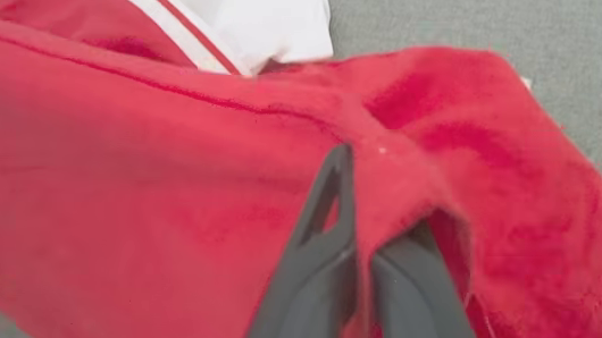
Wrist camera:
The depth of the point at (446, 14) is 28cm.
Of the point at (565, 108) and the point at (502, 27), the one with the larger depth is the point at (502, 27).
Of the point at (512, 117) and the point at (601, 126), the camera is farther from the point at (601, 126).
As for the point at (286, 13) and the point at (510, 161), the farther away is the point at (286, 13).
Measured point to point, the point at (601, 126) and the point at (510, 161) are 7cm apart.
